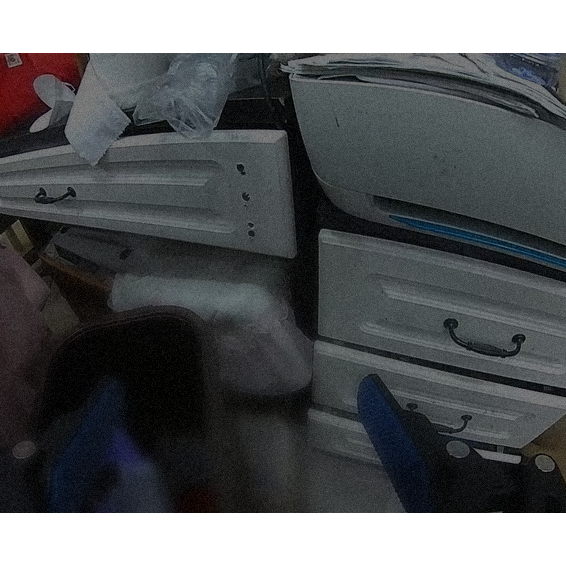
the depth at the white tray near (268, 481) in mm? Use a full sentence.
The white tray near (268, 481) has a depth from the camera of 501 mm.

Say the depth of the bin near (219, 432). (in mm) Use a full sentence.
The camera is separated from the bin near (219, 432) by 266 mm.

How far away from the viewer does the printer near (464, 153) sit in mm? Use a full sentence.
The depth of the printer near (464, 153) is 211 mm.

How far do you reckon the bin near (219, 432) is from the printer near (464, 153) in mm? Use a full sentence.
Between the bin near (219, 432) and the printer near (464, 153), the distance is 292 mm.

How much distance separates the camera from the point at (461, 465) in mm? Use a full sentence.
The distance between the lens and the point at (461, 465) is 66 mm.

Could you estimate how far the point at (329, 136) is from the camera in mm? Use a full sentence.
The point at (329, 136) lies at roughly 252 mm from the camera.

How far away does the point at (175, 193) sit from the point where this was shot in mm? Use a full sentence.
The estimated depth of the point at (175, 193) from the camera is 370 mm.

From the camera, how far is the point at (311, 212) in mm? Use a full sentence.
Along the camera's viewing axis, the point at (311, 212) is 361 mm out.

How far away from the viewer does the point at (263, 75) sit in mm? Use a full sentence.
The z-distance from the camera to the point at (263, 75) is 264 mm.

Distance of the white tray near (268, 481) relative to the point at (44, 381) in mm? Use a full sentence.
Measured point to point, the point at (44, 381) and the white tray near (268, 481) are 386 mm apart.

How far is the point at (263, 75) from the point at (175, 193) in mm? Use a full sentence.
The estimated distance from the point at (175, 193) to the point at (263, 75) is 172 mm.

